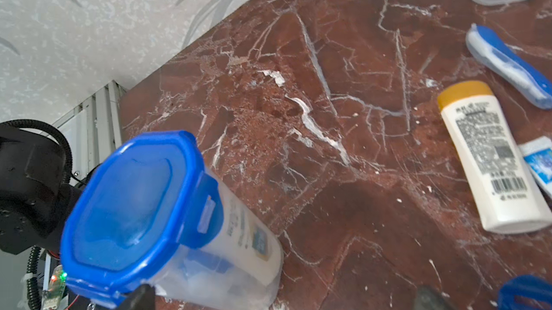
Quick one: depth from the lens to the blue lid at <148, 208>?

14.8 centimetres

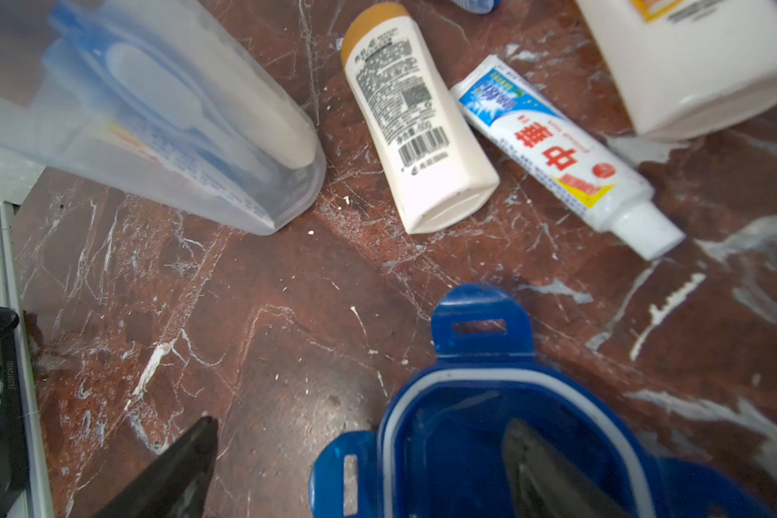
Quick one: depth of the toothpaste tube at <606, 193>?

9.6 centimetres

